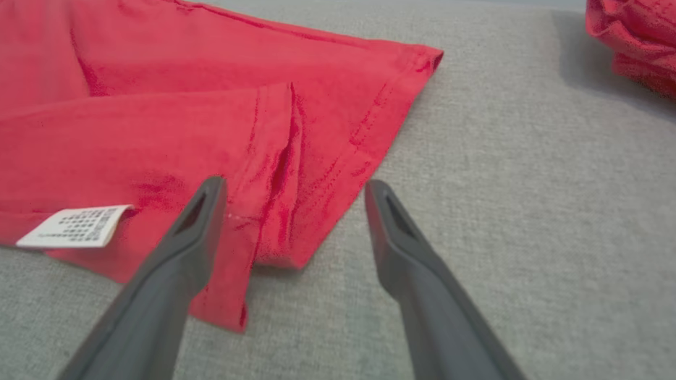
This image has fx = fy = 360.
Next, the distance between the spot at pixel <599, 228> and the spot at pixel <2, 67>. Give it in millimeters. Leave out the unit.
Answer: 349
Next, the distance between the spot at pixel <79, 63> and the spot at pixel <579, 74>. Give it in millimeters. Leave out the unit.
Answer: 303
Next, the distance between the spot at pixel <367, 233> and the spot at pixel <506, 176>. Give it in millimeters. Leave out the unit.
Answer: 69
How far is the spot at pixel <2, 67> from me, looking through this camera in millimeters? Leave out the unit.
Answer: 207
please estimate depth for the spot at pixel <478, 161>
Give it in millimeters. Leave out the unit.
Answer: 165
what depth is the spot at pixel <599, 228> at
Give it in millimeters. Leave out the unit.
Answer: 147
Does the spot at pixel <79, 63> fall at a range of less than 500 mm from the camera?
Answer: yep
Depth estimate for the spot at pixel <579, 74>, please. Give it in millimeters. Leave out the unit.
Answer: 215
